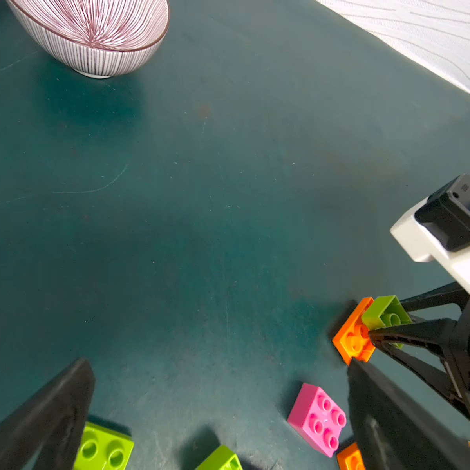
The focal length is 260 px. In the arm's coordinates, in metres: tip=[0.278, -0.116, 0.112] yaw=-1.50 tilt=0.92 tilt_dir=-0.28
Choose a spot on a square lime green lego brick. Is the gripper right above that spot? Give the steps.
Square lime green lego brick: pixel (105, 451)
Going straight down, the gripper lands at: (162, 359)
Gap right in the image ~ -0.030 m
Gap up in the image ~ -0.044 m
Image right, in the arm's axes = (cos(yaw), sin(yaw)) = (cos(-1.50), sin(-1.50)) = (0.071, -0.997)
Image up, in the arm's axes = (-sin(yaw), cos(yaw)) = (0.997, 0.071)
Move = gap right * image right + gap up * image up = -0.030 * (0.071, -0.997) + (-0.044) * (0.997, 0.071) = (-0.046, 0.027) m
Goal = tip + move = (0.278, -0.116) + (-0.046, 0.027) = (0.232, -0.089) m
Length of the move = sqrt((-0.046)**2 + 0.027**2) = 0.053 m
Lined up (within 0.02 m)? 0.053 >= 0.02, so no
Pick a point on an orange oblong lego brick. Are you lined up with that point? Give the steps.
Orange oblong lego brick: pixel (353, 343)
Going straight down, the gripper lands at: (162, 359)
Gap right in the image ~ 0.170 m
Gap up in the image ~ 0.008 m
Image right, in the arm's axes = (cos(yaw), sin(yaw)) = (cos(-1.50), sin(-1.50)) = (0.071, -0.997)
Image up, in the arm's axes = (-sin(yaw), cos(yaw)) = (0.997, 0.071)
Move = gap right * image right + gap up * image up = 0.170 * (0.071, -0.997) + 0.008 * (0.997, 0.071) = (0.020, -0.169) m
Goal = tip + move = (0.278, -0.116) + (0.020, -0.169) = (0.298, -0.285) m
Length of the move = sqrt(0.020**2 + (-0.169)**2) = 0.170 m
Lined up (within 0.02 m)? 0.170 >= 0.02, so no
